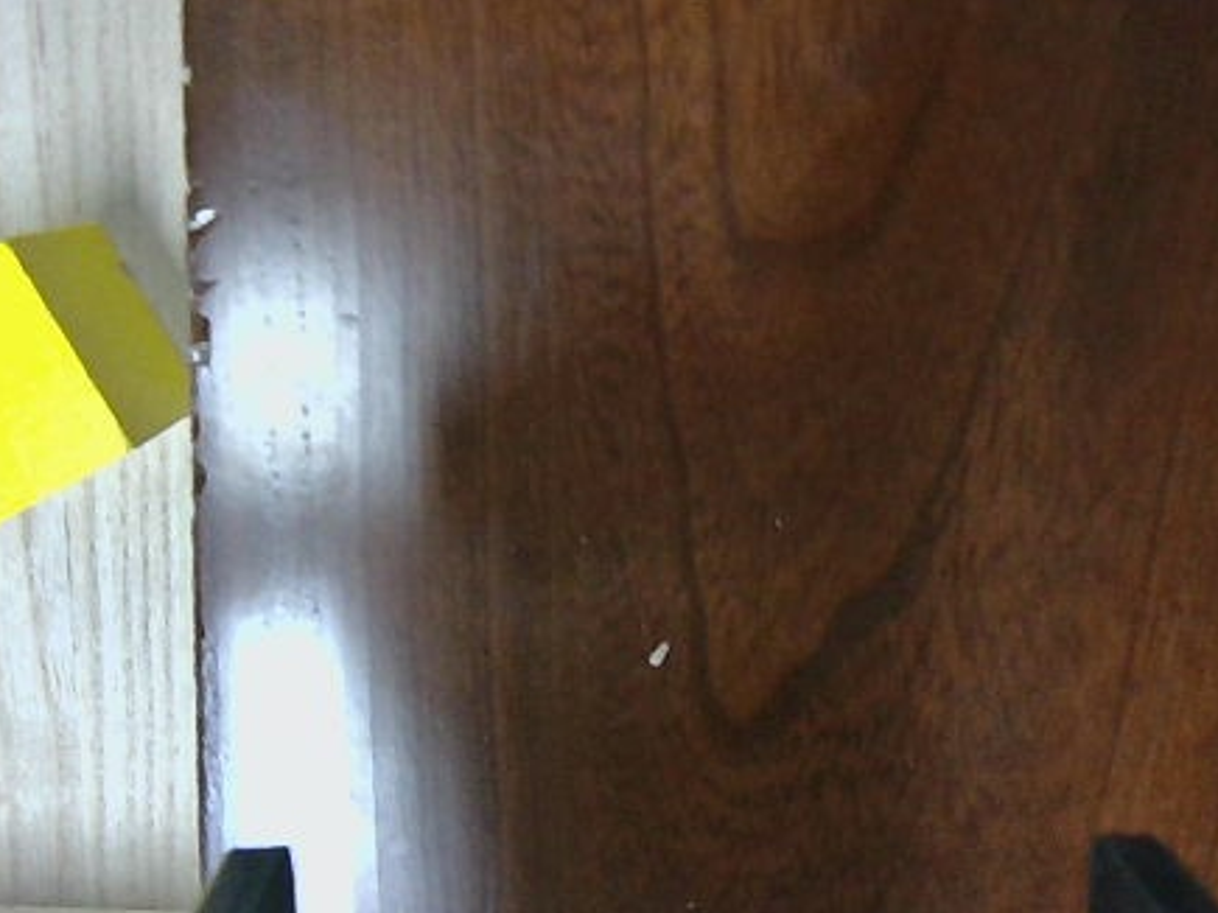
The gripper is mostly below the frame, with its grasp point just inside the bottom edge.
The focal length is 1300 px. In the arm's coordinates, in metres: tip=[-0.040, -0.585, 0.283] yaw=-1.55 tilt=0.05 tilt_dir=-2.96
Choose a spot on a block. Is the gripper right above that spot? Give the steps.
Block: at (23, 371)
Spot straight below the gripper: (649, 655)
Error right in the picture: about -0.124 m
Error up in the picture: about 0.051 m
Picture right, in the arm's axes = (cos(yaw), sin(yaw)) = (cos(-1.55), sin(-1.55)) = (0.021, -1.000)
Picture up, in the arm's axes = (-sin(yaw), cos(yaw)) = (1.000, 0.021)
Move = error right * picture right + error up * picture up = -0.124 * (0.021, -1.000) + 0.051 * (1.000, 0.021) = (0.048, 0.125) m
Goal = tip + move = (-0.040, -0.585) + (0.048, 0.125) = (0.008, -0.460) m
Length of the move = sqrt(0.048^2 + 0.125^2) = 0.134 m
Lined up (within 0.02 m)? 0.134 >= 0.02, so no
